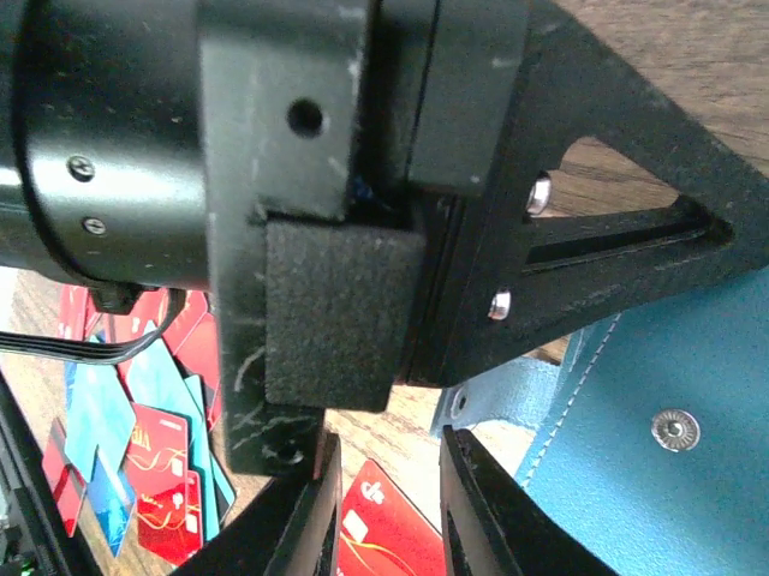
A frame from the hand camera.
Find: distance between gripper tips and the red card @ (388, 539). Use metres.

Around 0.099 metres to the red card @ (388, 539).

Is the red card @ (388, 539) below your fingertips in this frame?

Yes.

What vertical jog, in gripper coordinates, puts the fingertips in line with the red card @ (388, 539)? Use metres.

The gripper should go 0.087 metres down.

